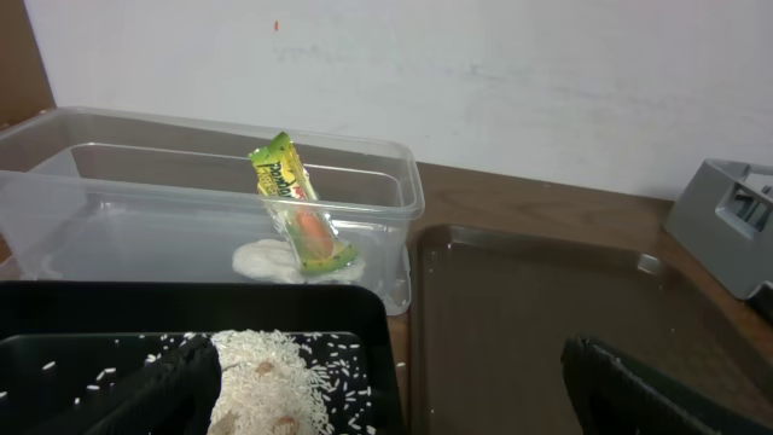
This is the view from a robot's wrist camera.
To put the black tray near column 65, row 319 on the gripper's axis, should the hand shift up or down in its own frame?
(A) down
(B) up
A

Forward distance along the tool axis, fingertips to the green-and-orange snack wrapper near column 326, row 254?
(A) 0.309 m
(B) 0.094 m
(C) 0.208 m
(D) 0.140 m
C

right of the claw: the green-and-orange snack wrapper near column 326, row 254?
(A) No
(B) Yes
A

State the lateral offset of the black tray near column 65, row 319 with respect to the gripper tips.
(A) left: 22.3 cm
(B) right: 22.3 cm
A

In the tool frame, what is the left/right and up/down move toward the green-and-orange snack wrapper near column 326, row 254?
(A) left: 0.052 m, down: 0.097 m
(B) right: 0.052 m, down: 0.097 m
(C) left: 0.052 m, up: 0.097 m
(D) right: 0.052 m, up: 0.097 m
A

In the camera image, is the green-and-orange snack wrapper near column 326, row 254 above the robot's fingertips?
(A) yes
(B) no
A

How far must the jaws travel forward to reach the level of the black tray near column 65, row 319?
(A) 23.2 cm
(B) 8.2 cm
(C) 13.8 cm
C

